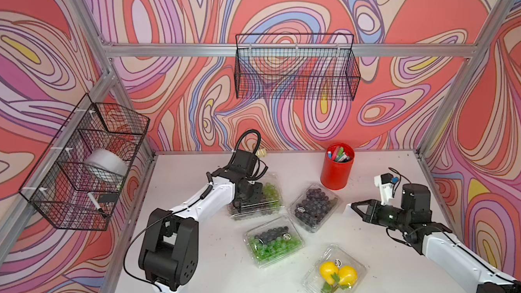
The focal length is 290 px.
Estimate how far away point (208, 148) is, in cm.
124.6
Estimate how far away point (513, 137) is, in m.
0.79
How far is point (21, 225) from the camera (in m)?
0.60
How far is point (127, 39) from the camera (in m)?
0.90
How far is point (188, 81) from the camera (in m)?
1.02
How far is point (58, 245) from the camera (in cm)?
74.7
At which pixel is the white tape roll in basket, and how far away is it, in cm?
(108, 160), 75.4 cm
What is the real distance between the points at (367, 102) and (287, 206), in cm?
50.4
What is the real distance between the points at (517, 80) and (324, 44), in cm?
54.8
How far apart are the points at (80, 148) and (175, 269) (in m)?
0.50
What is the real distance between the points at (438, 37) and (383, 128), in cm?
37.7
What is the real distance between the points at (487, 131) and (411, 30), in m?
0.40
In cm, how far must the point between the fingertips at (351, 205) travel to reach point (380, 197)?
10.4
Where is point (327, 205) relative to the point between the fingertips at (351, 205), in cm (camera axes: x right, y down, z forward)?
-4.9, 1.3, 12.4
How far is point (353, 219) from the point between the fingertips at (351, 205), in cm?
17.5
